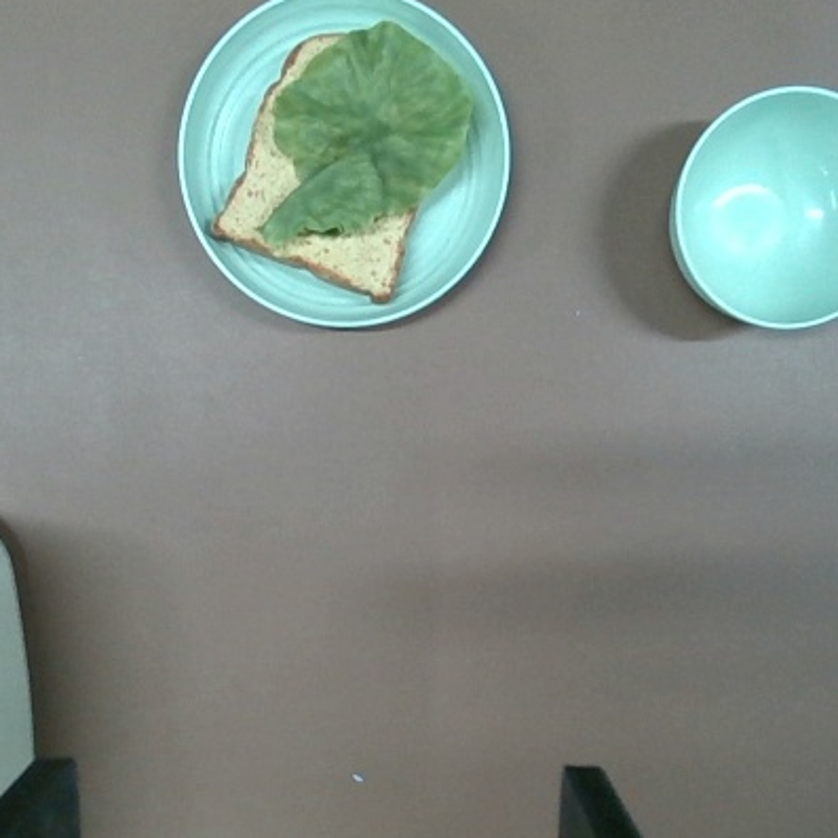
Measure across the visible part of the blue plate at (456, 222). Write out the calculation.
True size ≈ 19.9 cm
Edges: (178, 156), (509, 156)
Size in pixels = 509 − 178 = 331 px
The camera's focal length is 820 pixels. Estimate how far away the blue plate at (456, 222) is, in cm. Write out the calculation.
Distance from the camera = focal length × true size ÷ size in pixels = 820 × 19.9 ÷ 331 = 49.3 cm
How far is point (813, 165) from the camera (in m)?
0.49
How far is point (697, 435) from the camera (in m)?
0.54
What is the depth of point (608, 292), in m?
0.52
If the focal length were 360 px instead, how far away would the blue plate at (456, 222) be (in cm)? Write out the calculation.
Distance from the camera = focal length × true size ÷ size in pixels = 360 × 19.9 ÷ 331 = 21.6 cm
